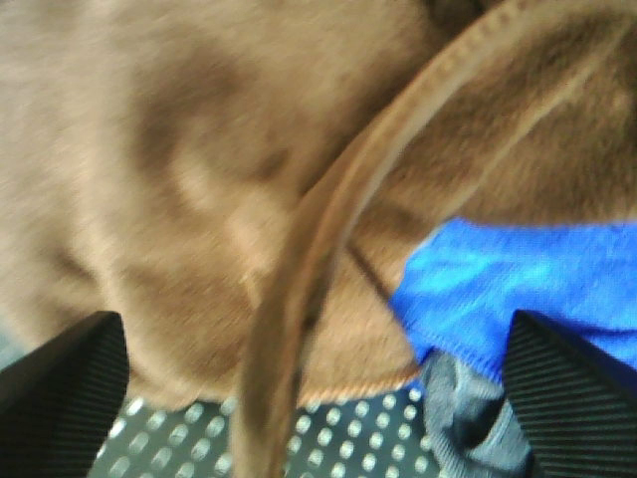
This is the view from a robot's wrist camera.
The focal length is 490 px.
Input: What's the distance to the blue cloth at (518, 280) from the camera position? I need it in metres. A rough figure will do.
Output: 0.17 m
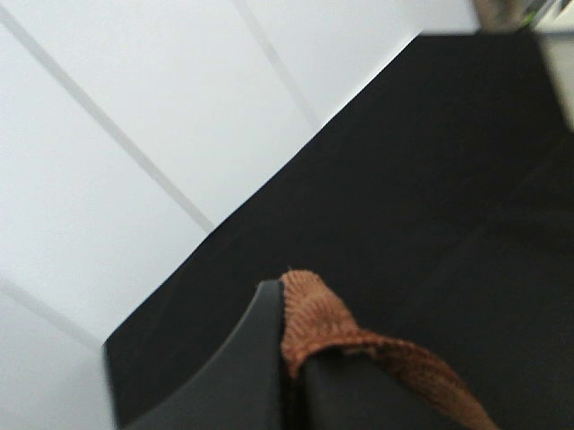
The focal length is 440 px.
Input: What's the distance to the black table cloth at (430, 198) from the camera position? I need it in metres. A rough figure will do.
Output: 0.84 m
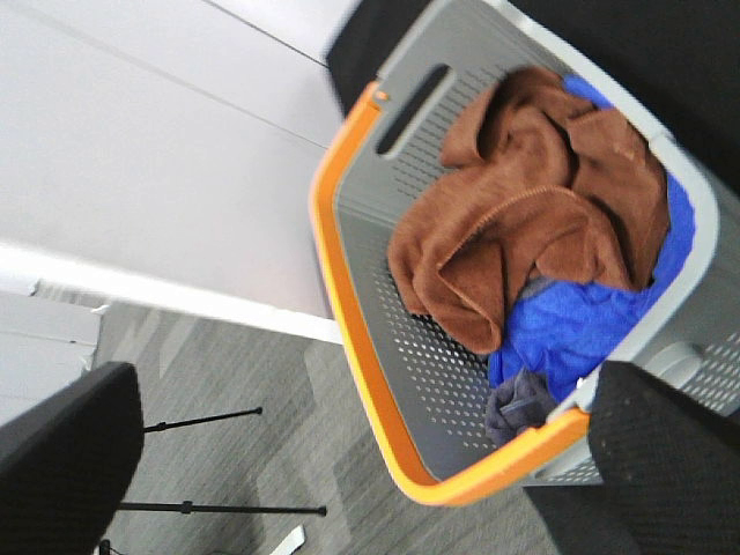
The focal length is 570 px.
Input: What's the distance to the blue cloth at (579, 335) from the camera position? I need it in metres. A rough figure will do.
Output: 0.44 m
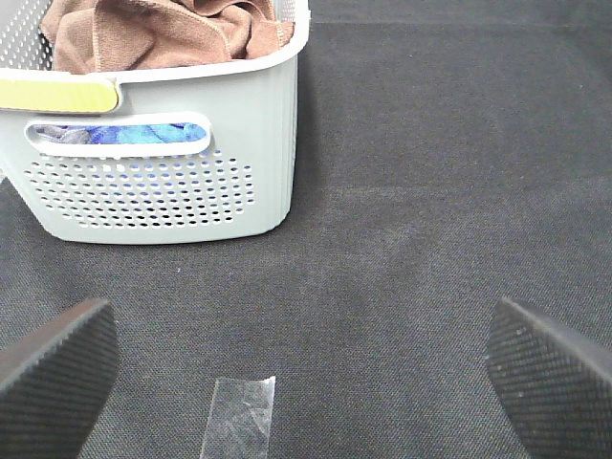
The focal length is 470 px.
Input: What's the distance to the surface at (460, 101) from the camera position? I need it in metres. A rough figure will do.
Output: 0.58 m
